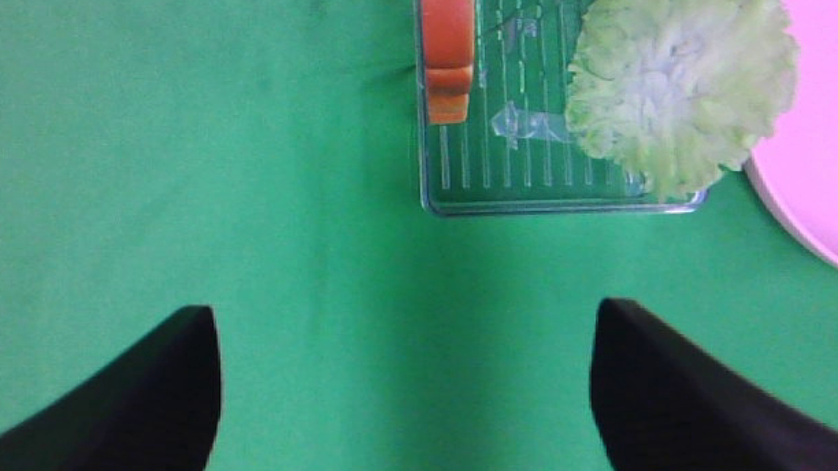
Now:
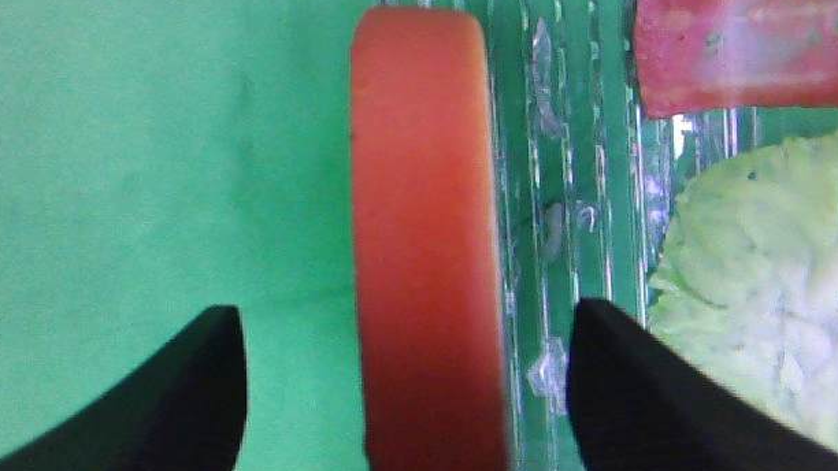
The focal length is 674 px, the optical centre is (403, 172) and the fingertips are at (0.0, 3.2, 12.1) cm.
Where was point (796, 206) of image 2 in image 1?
[645, 3]
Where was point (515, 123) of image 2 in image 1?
out of view
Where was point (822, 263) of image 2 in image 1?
[660, 33]
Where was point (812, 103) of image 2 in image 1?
out of view
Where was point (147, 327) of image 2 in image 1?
[258, 83]
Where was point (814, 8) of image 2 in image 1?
out of view
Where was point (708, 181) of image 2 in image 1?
[601, 2]
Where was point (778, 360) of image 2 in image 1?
[642, 103]
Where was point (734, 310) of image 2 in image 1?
[617, 80]
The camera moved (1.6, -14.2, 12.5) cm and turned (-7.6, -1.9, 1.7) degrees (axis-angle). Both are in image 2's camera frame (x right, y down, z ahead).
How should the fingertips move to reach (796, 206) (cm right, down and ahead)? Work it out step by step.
Match in image 1: (645, 3)
Lens distortion: small
Corrected for the turn = (645, 3) rotated by (7.6, 1.9, -1.7) degrees = (675, -107)
Disparity in y = -107 − 206 = -313 px
Pixels from centre = -107 − 172 = -279 px
Depth = (focal length × move down − pixels from centre × move ahead) / disparity = (674 × (-14.2) − (-279) × 12.5) / (-313) = (-9570.8 − (-3487.5)) / (-313) = -6083.3 / (-313) = 19.4 cm
Right of the camera = (x − centre x) × depth / focal length = (796 − 403) × 19.4 / 674 = 11.3 cm
Down from the camera = (y − centre y) × depth / focal length = (206 − 172) × 19.4 / 674 = 1.0 cm
From the fingertips = (right, down, depth) − fingertips = (11.3, 1.0, 19.4) − (0.0, 3.2, 12.1) = (11.3, -2.2, 7.3) cm
Between the fingers? no
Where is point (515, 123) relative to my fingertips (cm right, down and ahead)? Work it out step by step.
Match in image 1: out of view, so can't triangulate
Depth ≈ 22.2 cm
Right of the camera = (x − centre x) × depth / focal length = (515 − 403) × 22.2 / 674 = 3.7 cm
Down from the camera = (y − centre y) × depth / focal length = (123 − 172) × 22.2 / 674 = -1.6 cm
From the fingertips = (right, down, depth) − fingertips = (3.7, -1.6, 22.2) − (0.0, 3.2, 12.1) = (3.7, -4.8, 10.1) cm
Between the fingers? no
